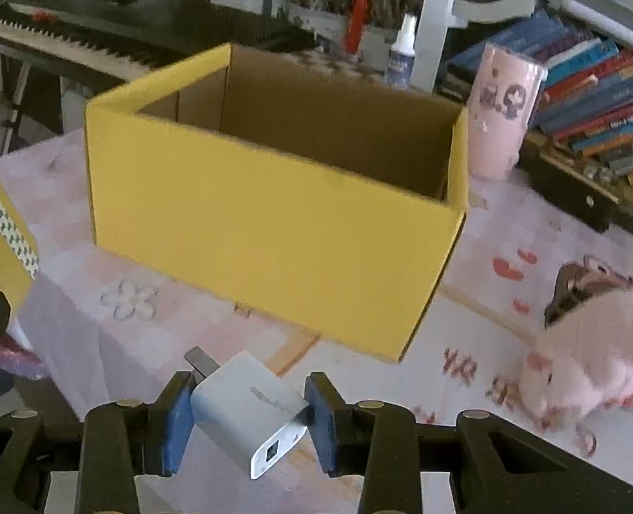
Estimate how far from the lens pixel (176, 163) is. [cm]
27.8 centimeters
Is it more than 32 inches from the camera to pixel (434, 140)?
no
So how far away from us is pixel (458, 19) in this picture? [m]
0.686 meters
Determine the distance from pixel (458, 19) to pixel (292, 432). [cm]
74.3 centimeters
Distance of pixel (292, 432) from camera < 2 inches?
no
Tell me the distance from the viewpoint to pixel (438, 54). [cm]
68.1 centimeters
